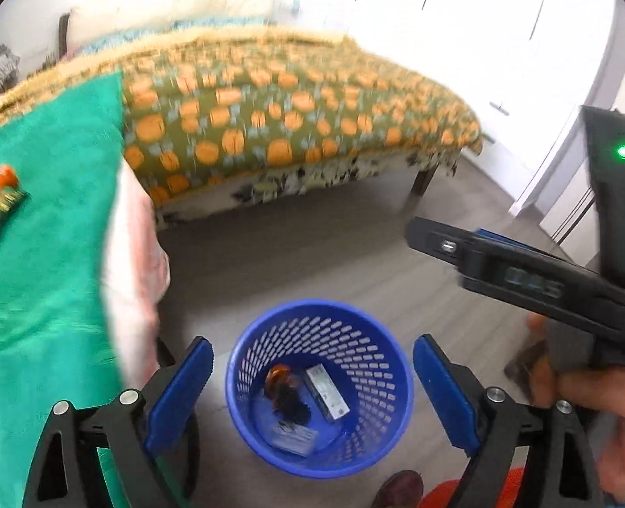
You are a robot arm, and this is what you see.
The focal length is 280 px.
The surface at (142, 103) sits 35.7 centimeters from the camera.
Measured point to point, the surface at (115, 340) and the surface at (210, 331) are 52.5 centimeters apart.
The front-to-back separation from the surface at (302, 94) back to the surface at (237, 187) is 9.8 centimeters.
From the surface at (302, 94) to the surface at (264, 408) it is 64.3 centimeters.
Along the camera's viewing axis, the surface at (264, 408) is 47.6 centimeters out.
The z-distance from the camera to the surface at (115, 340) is 10.7 centimeters.
